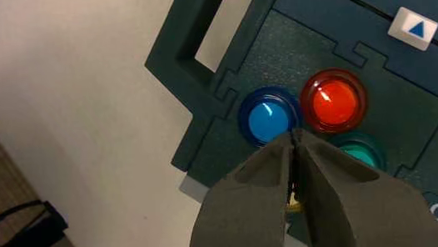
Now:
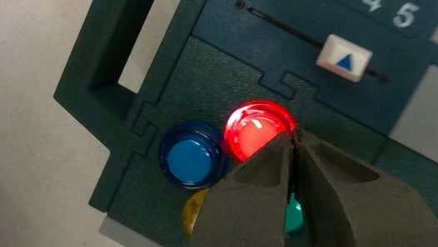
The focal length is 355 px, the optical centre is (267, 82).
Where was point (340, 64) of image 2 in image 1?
[410, 33]
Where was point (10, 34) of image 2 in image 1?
[87, 21]
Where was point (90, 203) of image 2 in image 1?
[172, 162]
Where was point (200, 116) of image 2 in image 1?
[278, 82]
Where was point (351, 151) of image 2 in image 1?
[418, 116]
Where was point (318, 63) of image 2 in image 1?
[389, 32]
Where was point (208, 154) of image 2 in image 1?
[285, 116]
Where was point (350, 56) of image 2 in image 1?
[422, 24]
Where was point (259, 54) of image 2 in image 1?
[333, 26]
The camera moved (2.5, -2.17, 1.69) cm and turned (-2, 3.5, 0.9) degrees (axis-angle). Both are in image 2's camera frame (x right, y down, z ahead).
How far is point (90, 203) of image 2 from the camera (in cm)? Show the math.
Match in image 1: (172, 162)
Lens distortion: small
With the camera's turn undone = (172, 162) rotated by (2, -3.5, -0.9) degrees = (150, 152)
Parallax in x = 150 − 90 = 60 px
Pixels from centre = 150 − 267 = -117 px
Depth = (focal length × move right − pixels from centre × move ahead) / parallax = (355 × 2.5 − (-117) × 1.69) / 60 = (887.5 − (-197.73)) / 60 = 1085.23 / 60 = 18.1 cm
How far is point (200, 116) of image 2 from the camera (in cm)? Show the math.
Match in image 1: (278, 82)
Lens distortion: small
With the camera's turn undone = (278, 82) rotated by (2, -3.5, -0.9) degrees = (256, 70)
Parallax in x = 256 − 200 = 56 px
Pixels from centre = 256 − 267 = -11 px
Depth = (focal length × move right − pixels from centre × move ahead) / parallax = (355 × 2.5 − (-11) × 1.69) / 56 = (887.5 − (-18.59)) / 56 = 906.09 / 56 = 16.2 cm
